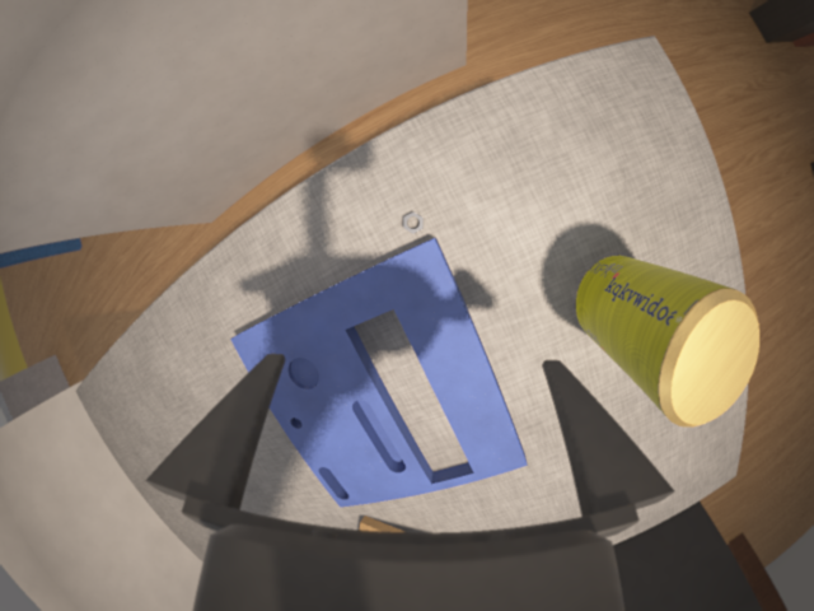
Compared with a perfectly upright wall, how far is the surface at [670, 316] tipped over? 0°.
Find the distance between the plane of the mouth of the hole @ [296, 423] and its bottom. 8 mm.
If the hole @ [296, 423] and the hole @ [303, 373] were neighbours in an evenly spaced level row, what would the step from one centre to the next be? 52 mm.
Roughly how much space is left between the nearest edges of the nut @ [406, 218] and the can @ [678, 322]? 116 mm.
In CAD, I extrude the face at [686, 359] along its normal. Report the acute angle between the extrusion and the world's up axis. 1°.
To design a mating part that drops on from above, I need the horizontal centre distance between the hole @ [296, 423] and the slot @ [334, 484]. 73 mm.
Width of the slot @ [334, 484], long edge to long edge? 14 mm.
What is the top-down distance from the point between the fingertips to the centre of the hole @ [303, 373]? 120 mm.
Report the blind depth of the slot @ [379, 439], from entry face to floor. 15 mm.
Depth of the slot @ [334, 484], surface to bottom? 15 mm.
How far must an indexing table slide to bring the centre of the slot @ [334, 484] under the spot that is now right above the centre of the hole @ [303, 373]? 119 mm.
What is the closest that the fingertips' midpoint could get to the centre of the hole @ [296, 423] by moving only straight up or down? 163 mm.
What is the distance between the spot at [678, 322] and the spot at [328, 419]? 245 mm.
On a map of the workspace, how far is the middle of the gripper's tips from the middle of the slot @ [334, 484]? 204 mm.
